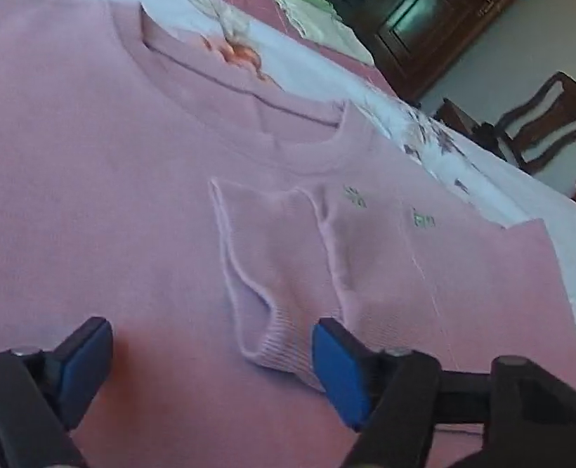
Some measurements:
Estimate the distance between the camera and point (x=327, y=29). A rough figure will do. Write numbers in words.
Answer: One thousand three hundred thirteen millimetres.
Check which of the chair near (x=545, y=121) and the ribbed cuff near (x=275, y=348) is farther from the camera.
Answer: The chair.
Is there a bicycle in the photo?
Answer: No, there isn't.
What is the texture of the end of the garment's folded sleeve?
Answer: It has a ribbed texture with fine lines running along it.
What is the depth value of point (x=380, y=259)? A rough figure will do. Write numbers in words.
Answer: Two hundred seventy-one millimetres.
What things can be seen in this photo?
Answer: A pink long-sleeved garment, a light patterned cloth, part of a wooden chair, and dark gripper fingers.
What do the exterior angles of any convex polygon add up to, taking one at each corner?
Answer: They always add up to 360 degrees.
Camera-to-point (x=158, y=65) range? A rough figure will do. Write numbers in words.
Answer: Two hundred sixty-two millimetres.
